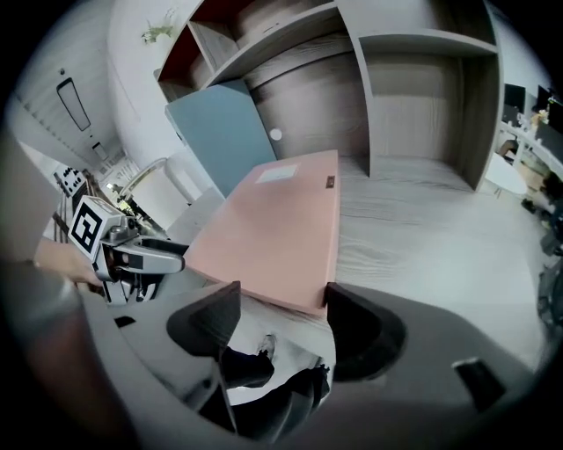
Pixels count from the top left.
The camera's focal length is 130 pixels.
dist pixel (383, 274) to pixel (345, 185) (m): 0.199
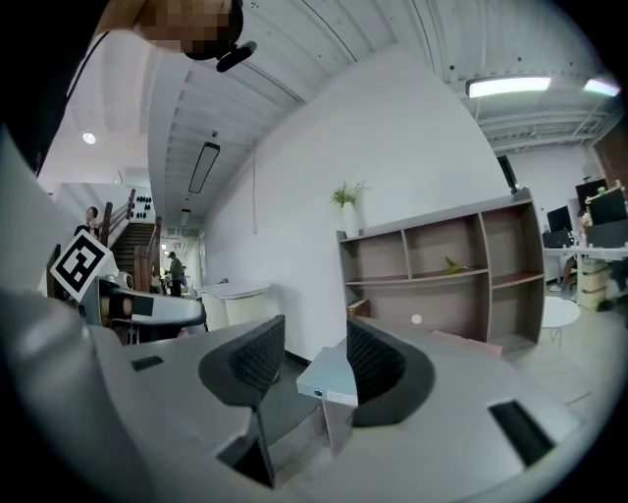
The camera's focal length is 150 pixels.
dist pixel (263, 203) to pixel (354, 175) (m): 1.055
